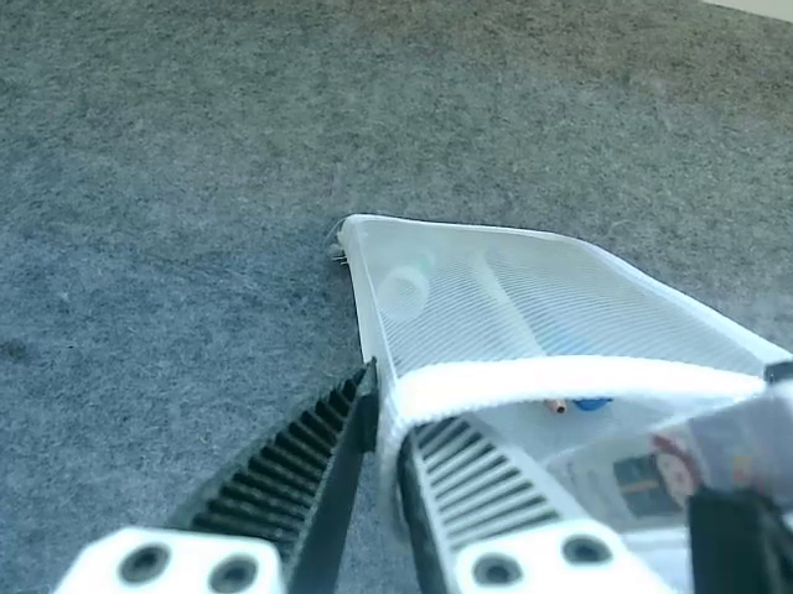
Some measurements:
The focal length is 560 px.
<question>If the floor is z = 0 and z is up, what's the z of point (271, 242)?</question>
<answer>Approx. 0.0 cm</answer>
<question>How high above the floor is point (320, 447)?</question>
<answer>Approx. 15.1 cm</answer>
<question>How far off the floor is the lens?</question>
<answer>Approx. 26.2 cm</answer>
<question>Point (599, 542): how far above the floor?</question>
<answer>Approx. 18.1 cm</answer>
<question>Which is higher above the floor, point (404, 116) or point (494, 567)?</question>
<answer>Point (494, 567)</answer>
